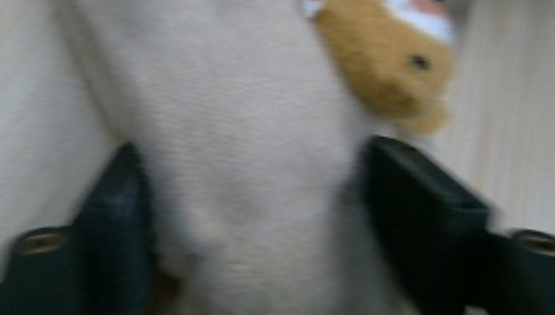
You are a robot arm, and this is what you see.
**Question:** How far does pixel 506,300 lie from the point of view of this shot?
**Answer:** 7 cm.

**Question:** How far does pixel 232,112 lie from the point of view of this shot?
**Answer:** 9 cm.

**Question:** How far does pixel 345,27 lie from the point of view of this shot?
**Answer:** 10 cm.

**Question:** How far does pixel 249,8 lie from the point of view of this shot?
**Answer:** 10 cm.

**Question:** How far does pixel 383,156 lie from the point of view of this shot?
**Answer:** 9 cm.

**Question:** How far does pixel 311,95 lie from the point of view of this shot?
**Answer:** 10 cm.

**Question:** Check whether the distance from the camera to pixel 370,205 is below 5.2 cm.
**Answer:** No.

**Question:** How far from pixel 506,300 is pixel 345,27?
**Answer:** 6 cm.

